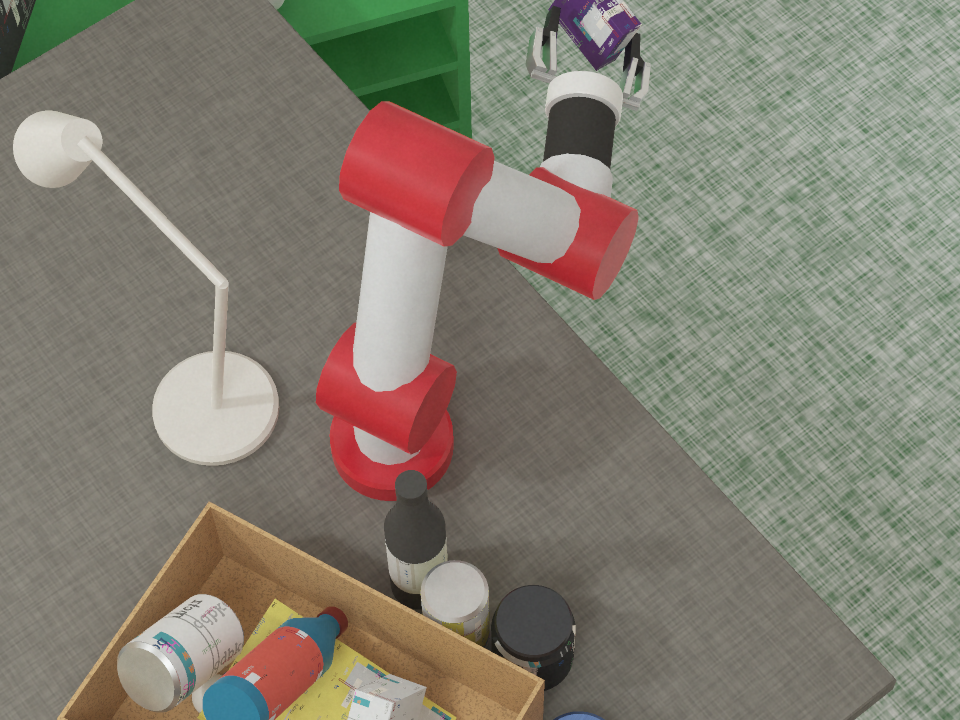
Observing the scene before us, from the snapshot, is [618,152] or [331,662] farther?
[618,152]

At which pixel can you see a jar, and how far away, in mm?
[535,632], 2092 mm

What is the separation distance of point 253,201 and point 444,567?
568 mm

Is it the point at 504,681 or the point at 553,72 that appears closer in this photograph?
the point at 504,681

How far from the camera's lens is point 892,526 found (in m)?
3.141

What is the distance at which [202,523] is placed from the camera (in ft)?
7.003

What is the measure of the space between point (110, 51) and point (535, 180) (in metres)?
0.716

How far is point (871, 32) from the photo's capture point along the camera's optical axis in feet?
11.750

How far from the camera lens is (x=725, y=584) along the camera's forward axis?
2.216 meters

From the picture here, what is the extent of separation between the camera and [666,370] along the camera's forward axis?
3.273m

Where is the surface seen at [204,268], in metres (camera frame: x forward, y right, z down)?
(2.009, -0.257, -0.085)

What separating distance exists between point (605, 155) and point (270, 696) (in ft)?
2.100

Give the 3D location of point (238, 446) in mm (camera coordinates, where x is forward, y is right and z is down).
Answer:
(2280, -255, 91)

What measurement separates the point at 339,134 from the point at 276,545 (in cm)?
58.3

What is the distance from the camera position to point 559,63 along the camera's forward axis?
3.558 meters

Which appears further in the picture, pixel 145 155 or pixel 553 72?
pixel 145 155

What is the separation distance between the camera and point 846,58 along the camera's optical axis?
11.666 ft

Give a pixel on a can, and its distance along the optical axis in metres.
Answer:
[458, 600], 2.079 metres

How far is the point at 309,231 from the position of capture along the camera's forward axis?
2.433 metres
